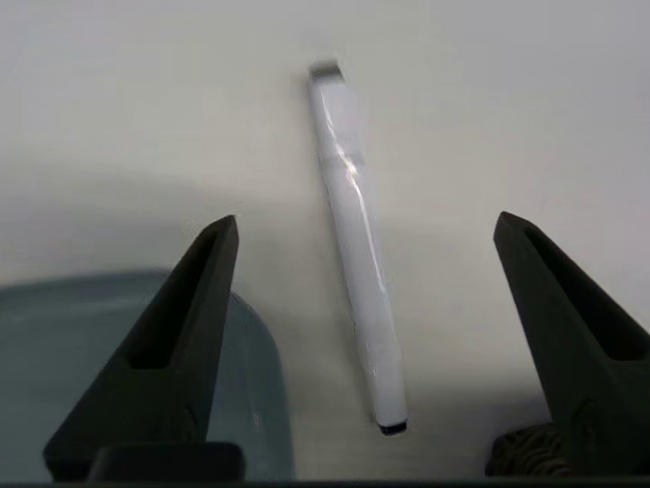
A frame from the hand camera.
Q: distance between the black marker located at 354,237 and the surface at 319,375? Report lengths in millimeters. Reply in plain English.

Measured in 3D, the distance from the black marker located at 354,237 to the surface at 319,375 is 62 millimeters.

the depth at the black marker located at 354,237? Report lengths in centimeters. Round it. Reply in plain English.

The black marker located at 354,237 appears at a camera distance of 18 centimeters.

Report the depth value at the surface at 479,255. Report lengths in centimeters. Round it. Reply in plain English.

The surface at 479,255 sits 20 centimeters from the camera.

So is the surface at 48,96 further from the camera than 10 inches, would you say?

No.

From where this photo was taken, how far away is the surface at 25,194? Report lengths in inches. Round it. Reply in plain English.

The surface at 25,194 sits 7 inches from the camera.

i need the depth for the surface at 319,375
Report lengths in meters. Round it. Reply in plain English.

From the viewpoint of this photo, the surface at 319,375 is 0.19 meters away.

